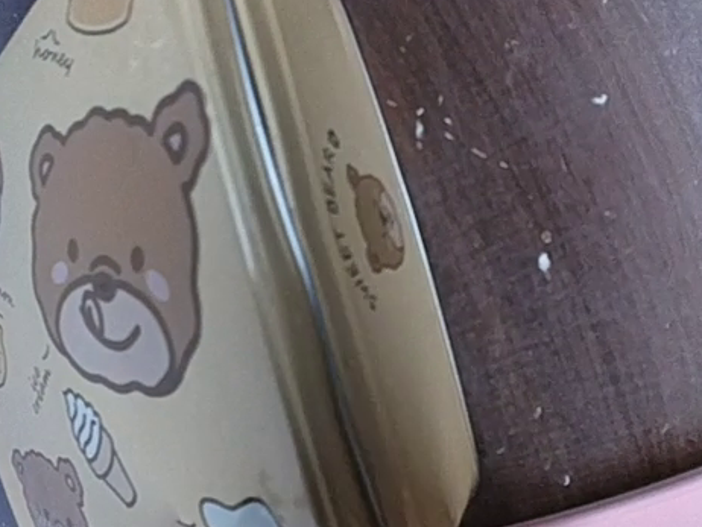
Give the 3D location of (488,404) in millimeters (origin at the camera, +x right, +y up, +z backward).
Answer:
(38, -39, -135)

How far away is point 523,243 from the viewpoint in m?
0.13

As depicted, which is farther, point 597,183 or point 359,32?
point 359,32

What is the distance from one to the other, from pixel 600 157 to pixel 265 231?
0.285ft

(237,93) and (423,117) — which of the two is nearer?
(237,93)

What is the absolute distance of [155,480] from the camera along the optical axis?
106 millimetres

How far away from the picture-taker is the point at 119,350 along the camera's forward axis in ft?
0.36

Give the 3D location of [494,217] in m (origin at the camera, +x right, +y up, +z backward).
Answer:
(0.038, 0.012, -0.131)

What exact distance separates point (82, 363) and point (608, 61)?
6.19 inches

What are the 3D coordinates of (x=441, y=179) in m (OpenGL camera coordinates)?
(0.025, 0.023, -0.137)

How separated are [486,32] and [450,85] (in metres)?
0.02

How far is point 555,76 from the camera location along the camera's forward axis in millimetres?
121

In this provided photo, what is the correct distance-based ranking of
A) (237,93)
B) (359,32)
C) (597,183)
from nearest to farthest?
(237,93), (597,183), (359,32)

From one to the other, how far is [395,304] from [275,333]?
38 millimetres

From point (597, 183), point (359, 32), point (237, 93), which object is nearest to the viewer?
point (237, 93)

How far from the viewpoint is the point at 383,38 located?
0.463 feet

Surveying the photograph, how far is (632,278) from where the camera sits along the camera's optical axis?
11.6 centimetres

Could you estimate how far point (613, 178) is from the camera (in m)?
0.12

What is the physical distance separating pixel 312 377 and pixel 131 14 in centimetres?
8.6

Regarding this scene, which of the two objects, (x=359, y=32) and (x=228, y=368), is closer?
(x=228, y=368)

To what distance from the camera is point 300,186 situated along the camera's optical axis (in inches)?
3.63

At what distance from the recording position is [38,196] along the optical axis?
12.6cm

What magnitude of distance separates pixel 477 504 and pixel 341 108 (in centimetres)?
11.7
